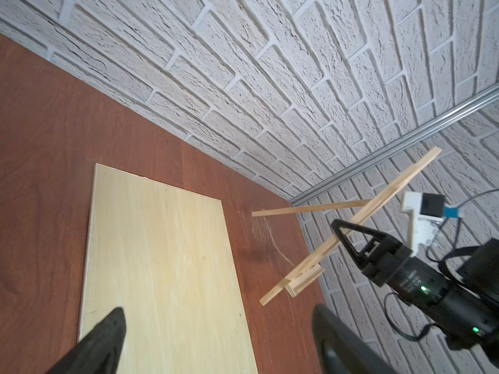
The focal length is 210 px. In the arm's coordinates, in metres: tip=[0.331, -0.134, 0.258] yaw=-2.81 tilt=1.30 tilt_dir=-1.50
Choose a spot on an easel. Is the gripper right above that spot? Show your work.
Easel: at (305, 279)
Spot straight below the gripper: (70, 360)
Gap right in the image: about 0.352 m
Gap up in the image: about 0.138 m
Image right, in the arm's axes = (cos(yaw), sin(yaw)) = (cos(-2.81), sin(-2.81)) = (-0.946, -0.326)
Image up, in the arm's axes = (-sin(yaw), cos(yaw)) = (0.326, -0.946)
Move = gap right * image right + gap up * image up = 0.352 * (-0.946, -0.326) + 0.138 * (0.326, -0.946) = (-0.288, -0.245) m
Goal = tip + move = (0.331, -0.134) + (-0.288, -0.245) = (0.043, -0.379) m
Length of the move = sqrt((-0.288)^2 + (-0.245)^2) = 0.378 m
Lined up (within 0.02 m)? 0.378 >= 0.02, so no
